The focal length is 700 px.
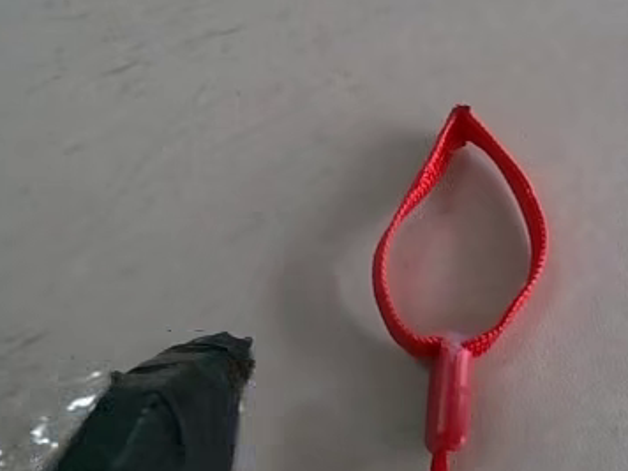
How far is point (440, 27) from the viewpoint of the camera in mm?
158

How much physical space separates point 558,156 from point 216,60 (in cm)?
7.8

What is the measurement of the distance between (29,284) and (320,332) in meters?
0.058

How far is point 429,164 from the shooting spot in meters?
0.135

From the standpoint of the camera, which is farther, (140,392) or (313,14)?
(313,14)

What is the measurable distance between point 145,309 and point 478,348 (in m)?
0.062

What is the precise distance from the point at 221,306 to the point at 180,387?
5.1 centimetres

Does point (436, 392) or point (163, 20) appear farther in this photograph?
point (163, 20)

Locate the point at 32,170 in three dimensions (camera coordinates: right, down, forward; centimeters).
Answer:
(-5.8, -1.3, 15.3)

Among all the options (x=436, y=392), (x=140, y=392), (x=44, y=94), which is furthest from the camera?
(x=44, y=94)

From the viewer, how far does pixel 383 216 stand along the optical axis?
135 millimetres

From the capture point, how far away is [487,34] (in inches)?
6.12

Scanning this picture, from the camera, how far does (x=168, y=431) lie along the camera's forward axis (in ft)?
0.245

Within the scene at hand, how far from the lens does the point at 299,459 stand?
0.113 metres

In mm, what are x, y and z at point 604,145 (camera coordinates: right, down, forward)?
(59, -18, 138)

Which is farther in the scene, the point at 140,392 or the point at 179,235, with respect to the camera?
the point at 179,235

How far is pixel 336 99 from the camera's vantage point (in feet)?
0.497

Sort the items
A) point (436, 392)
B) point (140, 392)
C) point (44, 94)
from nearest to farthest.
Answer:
1. point (140, 392)
2. point (436, 392)
3. point (44, 94)

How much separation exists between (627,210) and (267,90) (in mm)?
79

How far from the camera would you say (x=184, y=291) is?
0.134 m

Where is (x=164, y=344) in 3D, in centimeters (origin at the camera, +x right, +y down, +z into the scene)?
(-2.7, 2.0, 12.9)

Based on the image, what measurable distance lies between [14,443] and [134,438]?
0.215ft

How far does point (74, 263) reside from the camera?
14.0cm
